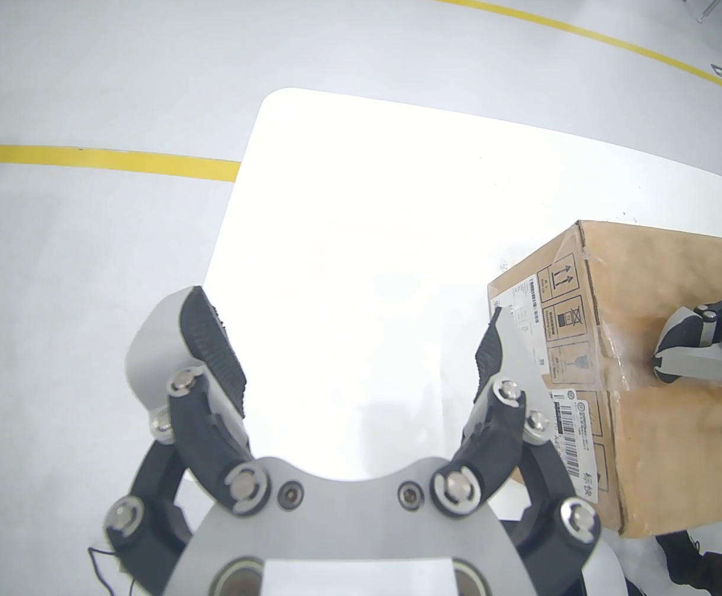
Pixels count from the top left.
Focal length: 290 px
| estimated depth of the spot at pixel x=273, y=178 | 0.419 m |
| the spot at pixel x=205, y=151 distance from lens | 1.130 m |
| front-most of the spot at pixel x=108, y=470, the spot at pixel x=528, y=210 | The spot at pixel x=528, y=210 |
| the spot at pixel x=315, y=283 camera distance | 0.379 m |
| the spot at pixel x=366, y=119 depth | 0.462 m |
